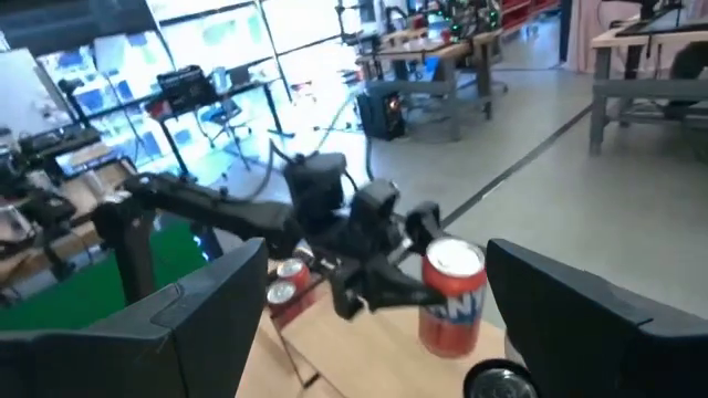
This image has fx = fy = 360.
How far should the hand move laterally to line up with the red can at (454, 260)?
A) left by 9 cm
B) right by 9 cm
Answer:
B
Tool tip moves 29 cm along its heading. Still short of the red can at (454, 260) afterwards?
A) Yes
B) No
Answer:
B
How far do you have to raise or lower the gripper, in its own frame, to point straight at the red can at (454, 260)?
A) up by 13 cm
B) down by 13 cm
Answer:
B
